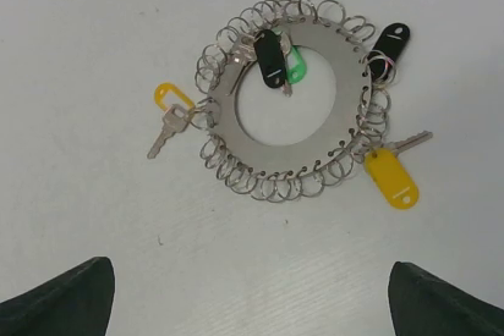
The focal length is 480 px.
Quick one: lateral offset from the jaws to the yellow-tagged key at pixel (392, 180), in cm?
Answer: 9.6 cm right
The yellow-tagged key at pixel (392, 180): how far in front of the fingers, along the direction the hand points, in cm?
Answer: 15.5 cm
